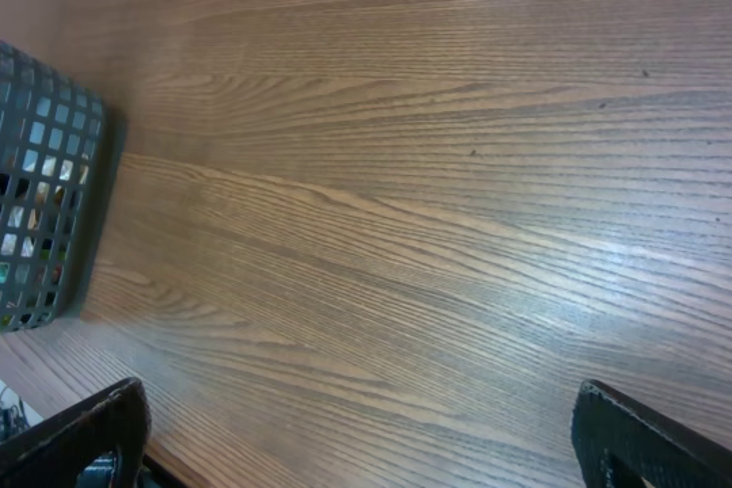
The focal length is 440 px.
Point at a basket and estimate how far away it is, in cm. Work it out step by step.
Pixel: (26, 130)
Endpoints: (25, 54), (25, 327)
Span in the image = 327 - 54 = 273 px
Physical span ≈ 35.9 cm
Depth = focal length * physical span / span in the image = 440 * 35.9 / 273 = 57.9 cm
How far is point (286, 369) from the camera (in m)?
0.459
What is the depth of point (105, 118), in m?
0.635
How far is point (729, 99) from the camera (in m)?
0.304
